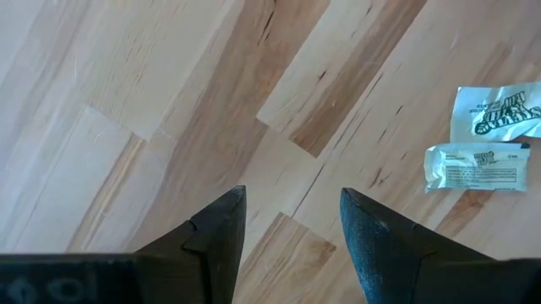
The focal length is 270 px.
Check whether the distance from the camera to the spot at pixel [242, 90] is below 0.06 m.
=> No
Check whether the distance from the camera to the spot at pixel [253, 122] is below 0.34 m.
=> Yes
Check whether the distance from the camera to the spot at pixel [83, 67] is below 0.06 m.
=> No
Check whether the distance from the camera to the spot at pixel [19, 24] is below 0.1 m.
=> No
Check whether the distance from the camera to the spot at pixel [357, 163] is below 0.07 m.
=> No
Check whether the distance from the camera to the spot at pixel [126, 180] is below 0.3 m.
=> Yes
